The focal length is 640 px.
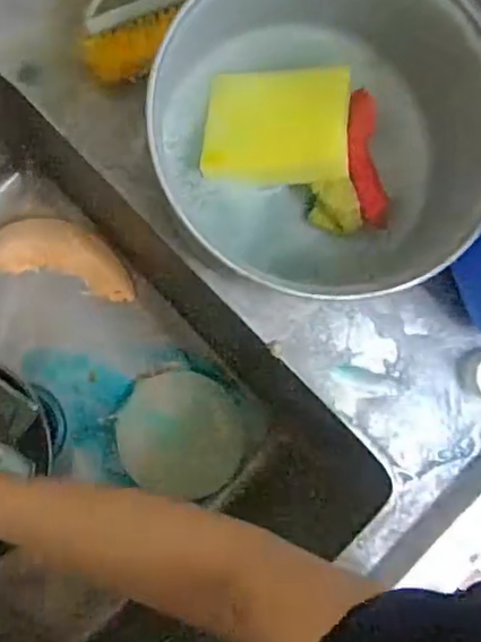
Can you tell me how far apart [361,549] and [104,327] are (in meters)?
0.43

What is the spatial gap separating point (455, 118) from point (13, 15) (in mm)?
378

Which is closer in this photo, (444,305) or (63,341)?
(444,305)

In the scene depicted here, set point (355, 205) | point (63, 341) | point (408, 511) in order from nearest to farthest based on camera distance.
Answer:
point (355, 205)
point (408, 511)
point (63, 341)

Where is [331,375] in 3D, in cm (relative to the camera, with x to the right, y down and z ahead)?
(7.4, 4.5, 56.1)

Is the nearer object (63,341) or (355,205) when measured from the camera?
(355,205)

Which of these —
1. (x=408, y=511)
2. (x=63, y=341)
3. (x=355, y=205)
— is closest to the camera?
(x=355, y=205)

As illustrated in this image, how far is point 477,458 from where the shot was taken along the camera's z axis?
1.881ft

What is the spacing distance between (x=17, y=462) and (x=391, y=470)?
0.41 m

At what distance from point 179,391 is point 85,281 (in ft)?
0.62

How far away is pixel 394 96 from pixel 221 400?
45.2 centimetres

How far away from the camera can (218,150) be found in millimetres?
509

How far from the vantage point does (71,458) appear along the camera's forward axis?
0.82 m

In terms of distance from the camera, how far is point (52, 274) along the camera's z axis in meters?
0.82

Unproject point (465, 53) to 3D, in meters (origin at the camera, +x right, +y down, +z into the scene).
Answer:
(0.152, -0.183, 0.452)

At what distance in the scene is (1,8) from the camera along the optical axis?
1.731 feet

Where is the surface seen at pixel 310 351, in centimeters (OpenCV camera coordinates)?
(5.7, 2.5, 55.8)

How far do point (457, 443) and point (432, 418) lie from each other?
2.8cm

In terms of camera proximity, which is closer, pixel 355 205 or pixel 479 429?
pixel 355 205

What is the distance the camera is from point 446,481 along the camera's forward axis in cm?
57.0

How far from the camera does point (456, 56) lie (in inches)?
18.08

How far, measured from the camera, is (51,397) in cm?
81.9

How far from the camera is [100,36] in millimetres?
483
